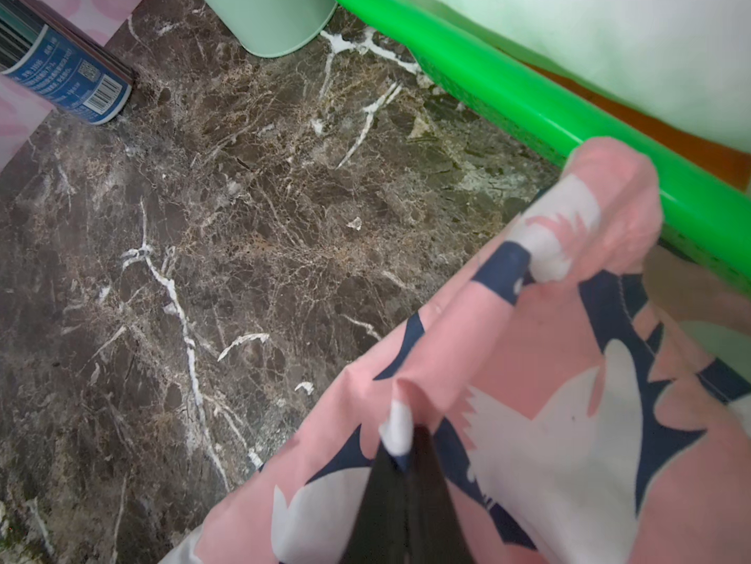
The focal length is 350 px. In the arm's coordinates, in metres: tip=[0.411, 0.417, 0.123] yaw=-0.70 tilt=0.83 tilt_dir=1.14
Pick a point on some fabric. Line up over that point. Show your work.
Fabric: pixel (726, 33)
Spot straight below the gripper: (455, 415)
Offset right in the image ≈ 0.093 m
Offset up in the image ≈ 0.101 m
Image right, in the arm's axes = (cos(yaw), sin(yaw)) = (cos(-0.70), sin(-0.70)) = (0.765, -0.644)
Image up, in the arm's axes = (-sin(yaw), cos(yaw)) = (0.644, 0.765)
Move = offset right * image right + offset up * image up = 0.093 * (0.765, -0.644) + 0.101 * (0.644, 0.765) = (0.136, 0.017) m
Goal = tip + move = (0.411, 0.417) + (0.136, 0.017) = (0.547, 0.434) m
Length of the move = sqrt(0.136^2 + 0.017^2) = 0.137 m
Lined up before moving (within 0.02 m)? 0.137 >= 0.02, so no
